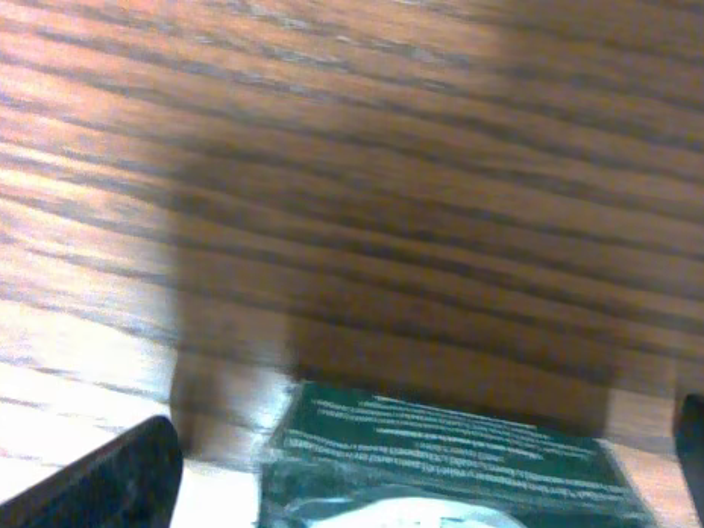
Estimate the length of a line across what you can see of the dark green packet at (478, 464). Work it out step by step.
True span ≈ 6.2 cm
Edges: (263, 464), (615, 464)
Span in pixels = 615 - 263 = 352 px
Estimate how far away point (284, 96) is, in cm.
8.5
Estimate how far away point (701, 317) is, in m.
0.093
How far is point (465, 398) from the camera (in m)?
0.096
